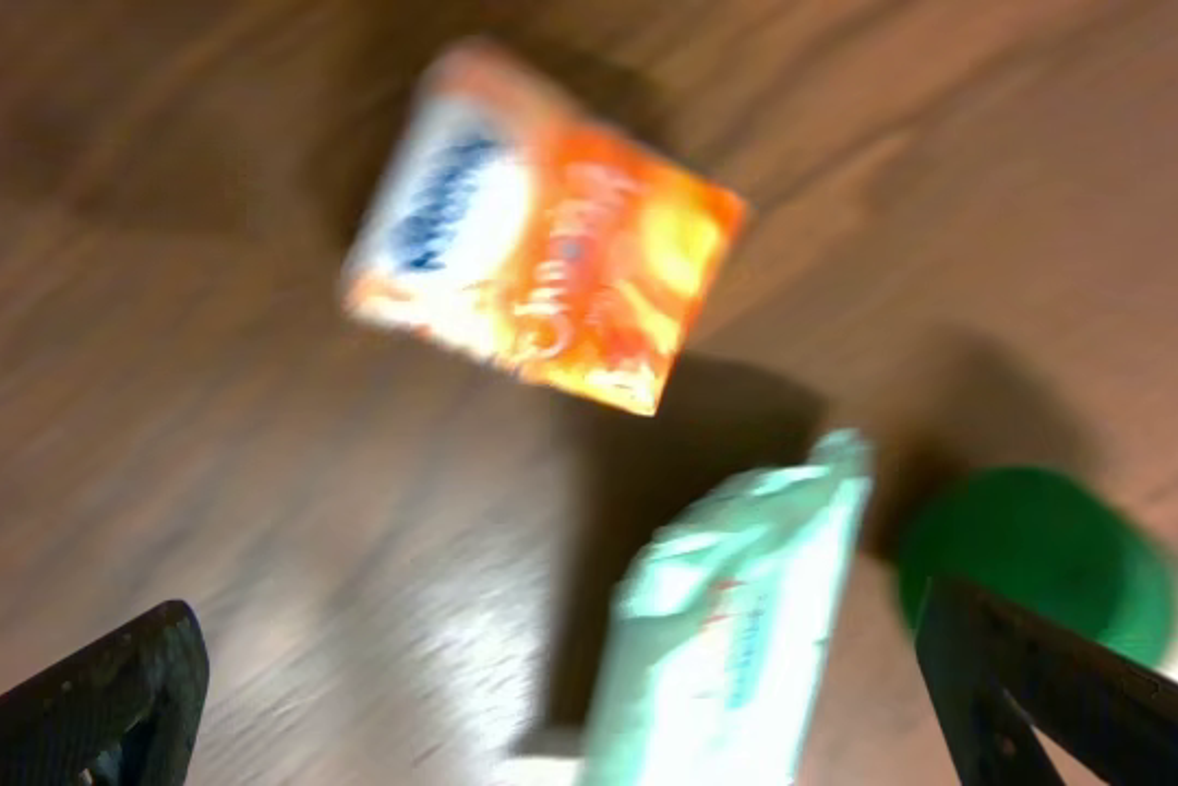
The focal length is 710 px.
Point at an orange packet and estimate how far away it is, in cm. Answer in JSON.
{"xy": [539, 228], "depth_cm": 14.2}
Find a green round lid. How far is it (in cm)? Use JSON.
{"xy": [1041, 570], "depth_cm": 18.5}
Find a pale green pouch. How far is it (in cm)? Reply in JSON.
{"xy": [714, 636], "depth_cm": 16.9}
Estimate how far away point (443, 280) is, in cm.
13.9
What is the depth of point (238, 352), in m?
0.159
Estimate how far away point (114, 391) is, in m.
0.154
